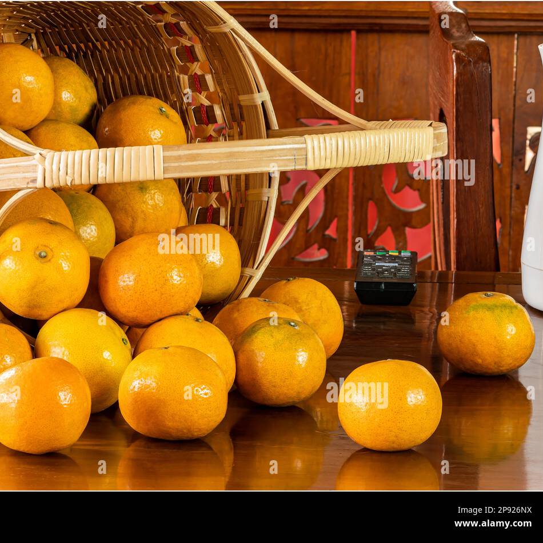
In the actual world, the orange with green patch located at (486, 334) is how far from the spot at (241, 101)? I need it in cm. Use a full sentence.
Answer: Between the orange with green patch located at (486, 334) and the spot at (241, 101), the distance is 27.5 centimetres.
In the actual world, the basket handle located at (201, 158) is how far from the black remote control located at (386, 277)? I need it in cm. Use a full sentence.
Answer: Between the basket handle located at (201, 158) and the black remote control located at (386, 277), the distance is 39.1 centimetres.
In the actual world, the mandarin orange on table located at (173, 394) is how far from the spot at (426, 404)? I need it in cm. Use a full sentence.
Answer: Between the mandarin orange on table located at (173, 394) and the spot at (426, 404), the distance is 15.2 centimetres.
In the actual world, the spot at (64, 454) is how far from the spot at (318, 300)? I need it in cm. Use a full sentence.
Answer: Between the spot at (64, 454) and the spot at (318, 300), the distance is 24.4 centimetres.
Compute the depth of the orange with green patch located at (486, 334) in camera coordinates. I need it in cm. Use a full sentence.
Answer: The orange with green patch located at (486, 334) lies at roughly 85.5 centimetres from the camera.
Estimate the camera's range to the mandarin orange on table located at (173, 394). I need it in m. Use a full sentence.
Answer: The camera is separated from the mandarin orange on table located at (173, 394) by 0.720 metres.
